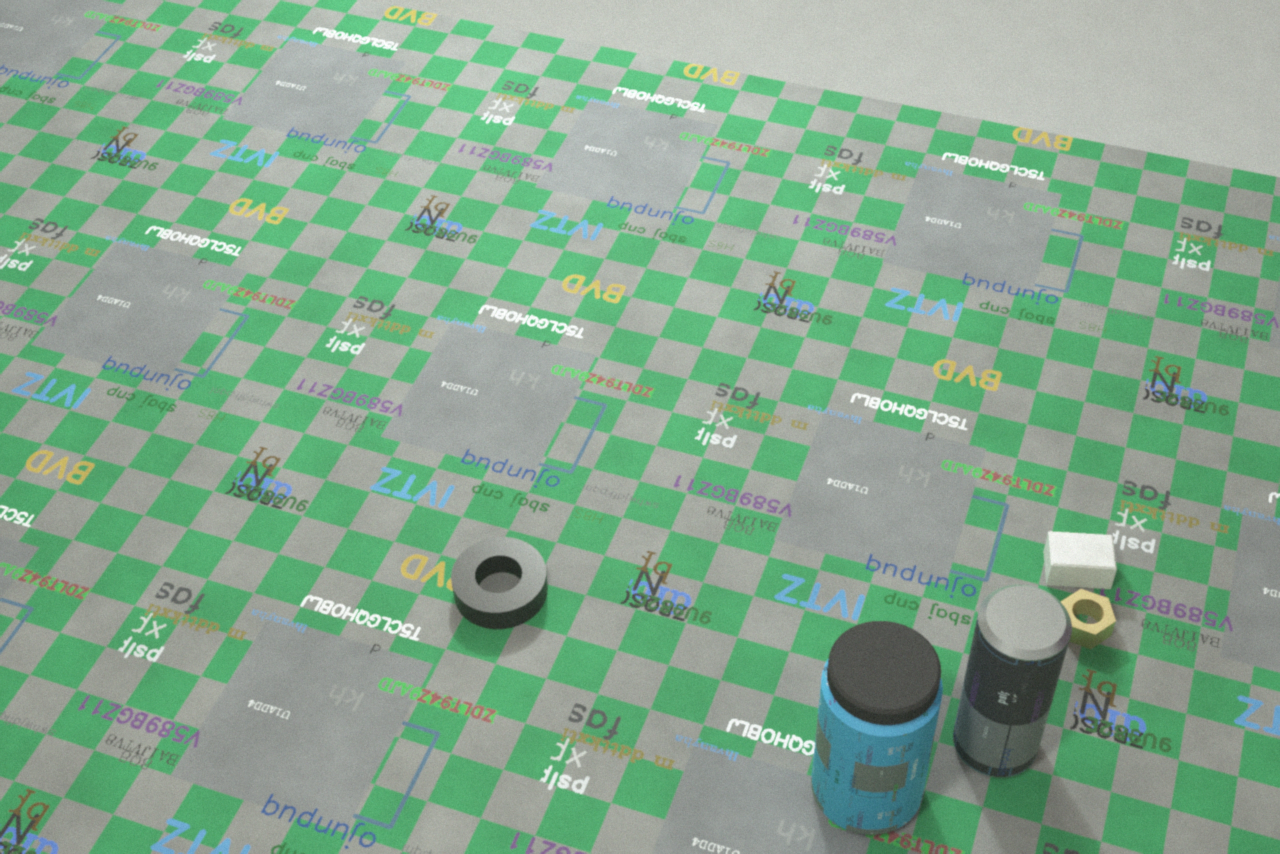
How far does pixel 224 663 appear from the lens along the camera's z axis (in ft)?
3.672

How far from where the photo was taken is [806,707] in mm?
1087

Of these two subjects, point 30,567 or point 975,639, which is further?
point 30,567

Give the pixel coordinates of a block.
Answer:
(1079, 560)

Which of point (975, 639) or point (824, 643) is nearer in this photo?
point (975, 639)

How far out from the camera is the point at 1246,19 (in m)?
2.818

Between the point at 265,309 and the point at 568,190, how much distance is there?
276 mm

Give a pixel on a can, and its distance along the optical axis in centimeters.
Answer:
(1010,679), 96.8 centimeters

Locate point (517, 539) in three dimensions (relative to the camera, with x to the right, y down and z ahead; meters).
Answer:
(-0.084, 0.077, 1.161)

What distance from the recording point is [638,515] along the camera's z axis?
3.929ft

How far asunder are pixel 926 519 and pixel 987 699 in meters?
0.218

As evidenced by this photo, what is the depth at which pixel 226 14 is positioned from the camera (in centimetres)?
163.1

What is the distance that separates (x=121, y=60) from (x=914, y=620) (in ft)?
3.063

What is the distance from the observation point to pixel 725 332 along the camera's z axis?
1321mm

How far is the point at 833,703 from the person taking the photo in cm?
95.0

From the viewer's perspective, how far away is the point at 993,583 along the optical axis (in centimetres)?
115.0

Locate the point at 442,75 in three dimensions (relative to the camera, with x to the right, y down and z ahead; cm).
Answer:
(-18.1, -32.3, 155.7)

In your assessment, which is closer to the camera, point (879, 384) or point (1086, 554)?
point (1086, 554)

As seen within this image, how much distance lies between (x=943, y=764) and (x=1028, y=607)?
0.140 meters
